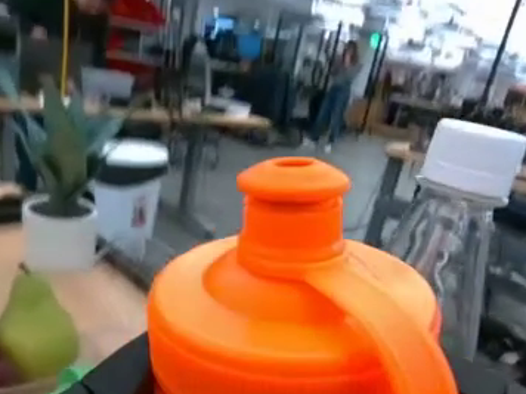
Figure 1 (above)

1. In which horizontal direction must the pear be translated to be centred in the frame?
Right
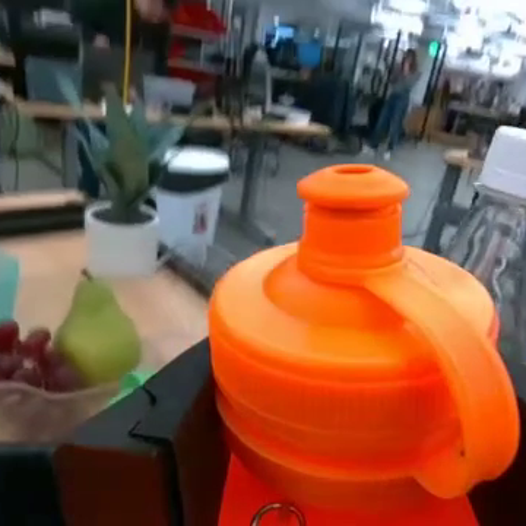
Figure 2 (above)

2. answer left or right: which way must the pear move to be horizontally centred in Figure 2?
Right
